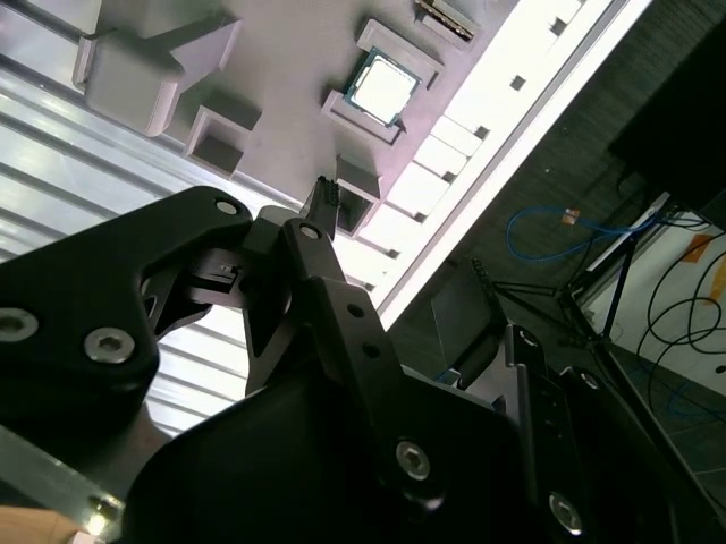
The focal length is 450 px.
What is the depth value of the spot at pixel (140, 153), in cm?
33.0 cm
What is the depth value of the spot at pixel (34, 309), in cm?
6.3 cm
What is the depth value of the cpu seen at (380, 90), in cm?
28.9 cm
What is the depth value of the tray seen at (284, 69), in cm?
29.3 cm
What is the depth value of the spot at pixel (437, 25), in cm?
26.0 cm
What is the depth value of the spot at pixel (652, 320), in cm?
140.4 cm
